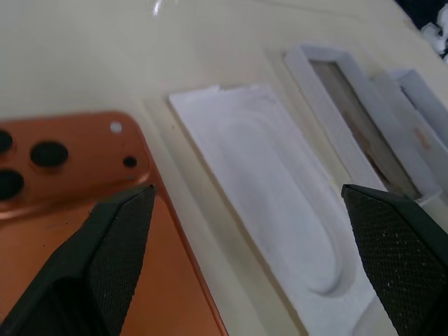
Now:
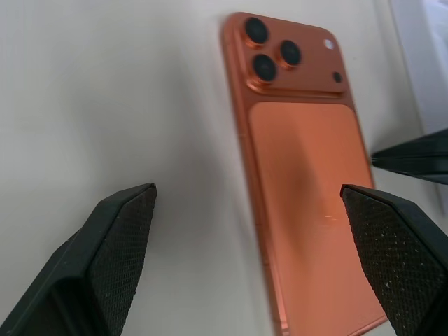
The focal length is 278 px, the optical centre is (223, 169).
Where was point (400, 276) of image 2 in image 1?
on the gripper
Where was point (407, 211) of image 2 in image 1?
on the gripper
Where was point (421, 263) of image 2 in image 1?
on the gripper
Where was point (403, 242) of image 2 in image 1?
on the gripper
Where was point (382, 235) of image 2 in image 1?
on the gripper
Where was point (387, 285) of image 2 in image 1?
on the gripper
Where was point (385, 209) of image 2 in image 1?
on the gripper
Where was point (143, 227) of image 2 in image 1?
on the gripper
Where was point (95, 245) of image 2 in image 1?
on the gripper
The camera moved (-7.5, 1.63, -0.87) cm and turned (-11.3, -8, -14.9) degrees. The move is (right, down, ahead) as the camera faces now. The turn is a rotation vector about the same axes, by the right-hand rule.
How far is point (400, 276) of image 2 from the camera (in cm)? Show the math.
Same point in image 1: it moves with the camera, so can't triangulate
Depth by eye ~ 6.8 cm
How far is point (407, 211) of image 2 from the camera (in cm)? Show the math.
Same point in image 1: it moves with the camera, so can't triangulate
Depth by eye ~ 7.0 cm
